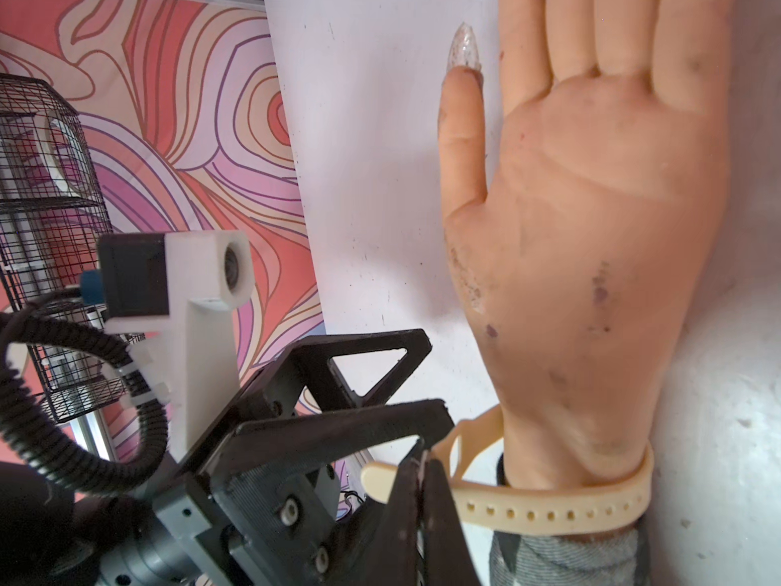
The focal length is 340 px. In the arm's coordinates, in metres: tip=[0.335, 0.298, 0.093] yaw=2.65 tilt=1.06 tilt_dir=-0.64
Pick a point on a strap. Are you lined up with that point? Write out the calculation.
Strap: pixel (588, 509)
Where the gripper would land if lowered vertically: (535, 428)
Error right in the picture ≈ 0.023 m
Error up in the picture ≈ -0.009 m
Picture right, in the arm's axes = (cos(yaw), sin(yaw)) = (cos(2.65), sin(2.65)) = (-0.882, 0.472)
Picture up, in the arm's axes = (-sin(yaw), cos(yaw)) = (-0.472, -0.882)
Move = error right × picture right + error up × picture up = 0.023 × (-0.882, 0.472) + (-0.009) × (-0.472, -0.882) = (-0.016, 0.019) m
Target = tip + move = (0.335, 0.298) + (-0.016, 0.019) = (0.319, 0.317) m
Distance to move = √((-0.016)² + 0.019²) = 0.025 m
Lined up (within 0.02 m)? 0.025 ≥ 0.02, so no
